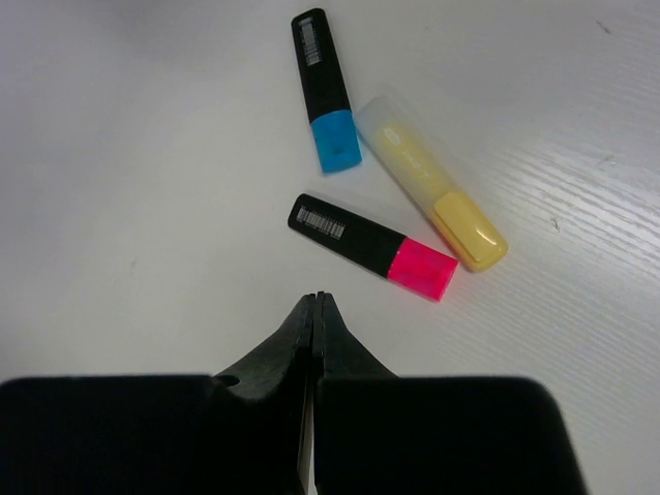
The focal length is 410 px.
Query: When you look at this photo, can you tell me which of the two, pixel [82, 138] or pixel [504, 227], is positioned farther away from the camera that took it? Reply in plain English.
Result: Checking pixel [82, 138] against pixel [504, 227], the farther from the camera turns out to be pixel [82, 138].
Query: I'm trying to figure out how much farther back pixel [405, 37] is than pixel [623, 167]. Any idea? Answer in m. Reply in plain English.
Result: The extra depth of pixel [405, 37] over pixel [623, 167] is 0.041m.
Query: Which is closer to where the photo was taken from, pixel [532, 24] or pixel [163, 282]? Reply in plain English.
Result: In the comparison between pixel [532, 24] and pixel [163, 282], the closer to the camera is pixel [532, 24].
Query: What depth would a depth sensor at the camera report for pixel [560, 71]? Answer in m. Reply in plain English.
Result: In this image, the depth of pixel [560, 71] is roughly 0.219m.
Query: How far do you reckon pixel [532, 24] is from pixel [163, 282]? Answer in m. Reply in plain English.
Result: From pixel [532, 24] to pixel [163, 282] it is 0.289m.
